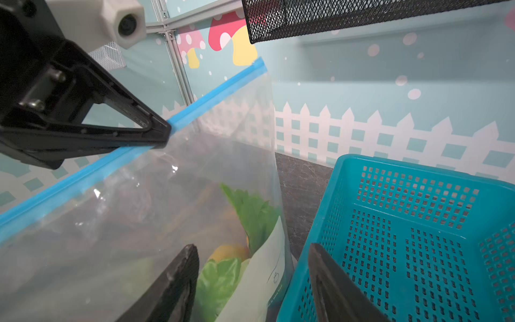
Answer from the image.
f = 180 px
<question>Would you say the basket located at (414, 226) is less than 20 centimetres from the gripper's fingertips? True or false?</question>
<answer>False</answer>
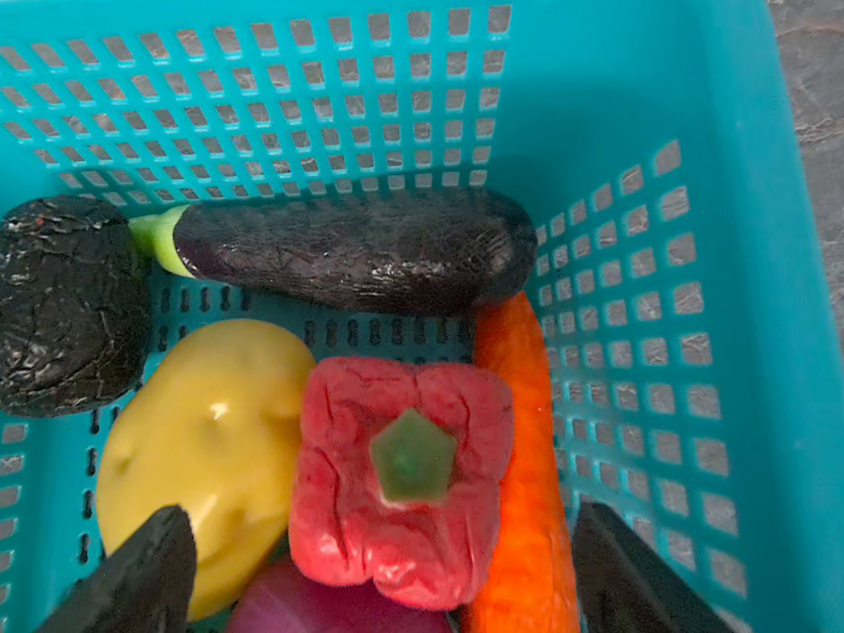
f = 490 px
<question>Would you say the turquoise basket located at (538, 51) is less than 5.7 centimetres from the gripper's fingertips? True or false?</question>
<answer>False</answer>
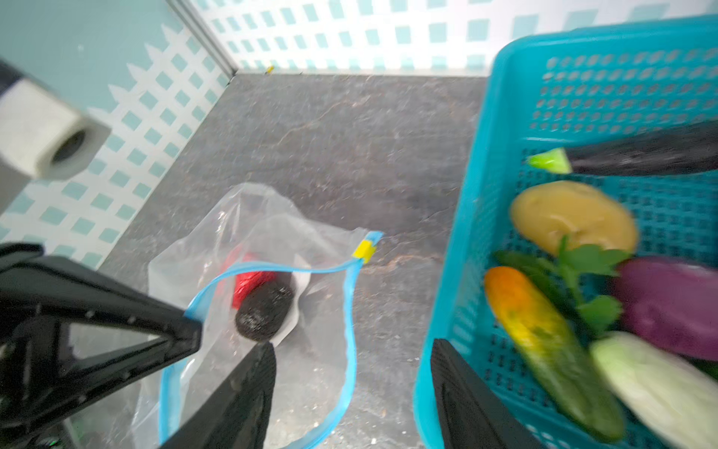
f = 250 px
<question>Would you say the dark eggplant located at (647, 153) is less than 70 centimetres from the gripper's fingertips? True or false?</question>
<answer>True</answer>
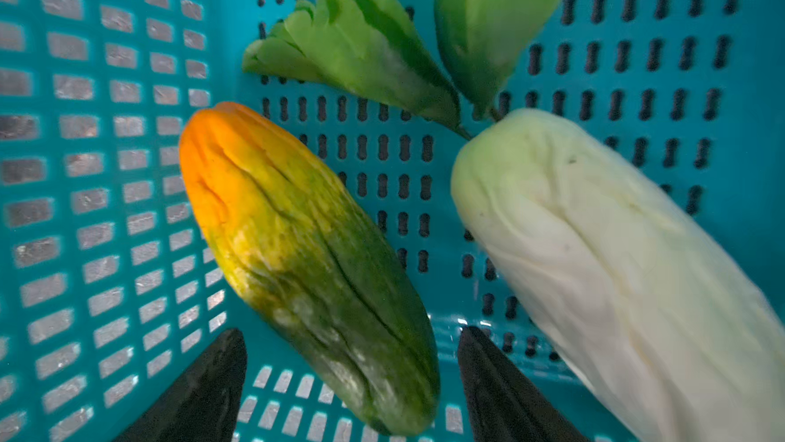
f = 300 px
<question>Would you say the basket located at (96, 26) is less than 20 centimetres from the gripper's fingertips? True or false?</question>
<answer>True</answer>
